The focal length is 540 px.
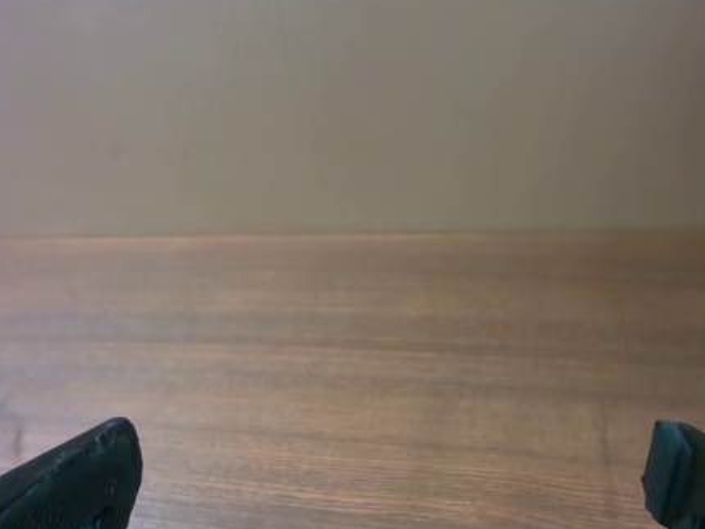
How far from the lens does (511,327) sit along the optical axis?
1.443 feet

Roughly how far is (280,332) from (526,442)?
23.4 centimetres

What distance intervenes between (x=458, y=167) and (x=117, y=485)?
1.784 feet

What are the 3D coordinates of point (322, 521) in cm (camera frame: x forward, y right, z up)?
(30.1, -1.6, -14.2)

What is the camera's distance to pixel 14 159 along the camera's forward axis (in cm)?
72.4

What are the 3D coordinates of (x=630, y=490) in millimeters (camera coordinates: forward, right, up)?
(286, 155, -126)

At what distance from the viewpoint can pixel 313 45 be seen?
1.854 ft

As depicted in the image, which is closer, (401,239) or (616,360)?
(616,360)

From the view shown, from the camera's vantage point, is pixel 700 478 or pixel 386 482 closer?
pixel 700 478

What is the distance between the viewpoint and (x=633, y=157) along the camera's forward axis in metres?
0.541

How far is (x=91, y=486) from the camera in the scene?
0.278 ft

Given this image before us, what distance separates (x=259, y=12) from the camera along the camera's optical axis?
562 mm

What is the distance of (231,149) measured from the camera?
647 mm

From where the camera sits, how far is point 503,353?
1.351 feet

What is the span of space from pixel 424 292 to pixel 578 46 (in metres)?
0.287

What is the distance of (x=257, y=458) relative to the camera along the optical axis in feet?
1.146

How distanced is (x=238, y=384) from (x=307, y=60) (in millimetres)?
349

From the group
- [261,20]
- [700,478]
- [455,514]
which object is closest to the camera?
[700,478]

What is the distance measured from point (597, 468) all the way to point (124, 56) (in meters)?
0.624

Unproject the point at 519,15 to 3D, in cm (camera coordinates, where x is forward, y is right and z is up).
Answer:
(50.3, 16.4, 24.4)

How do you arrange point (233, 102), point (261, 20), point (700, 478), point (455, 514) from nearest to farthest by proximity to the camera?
1. point (700, 478)
2. point (455, 514)
3. point (261, 20)
4. point (233, 102)

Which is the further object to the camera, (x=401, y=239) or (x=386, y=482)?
(x=401, y=239)

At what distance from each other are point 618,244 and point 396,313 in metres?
0.261
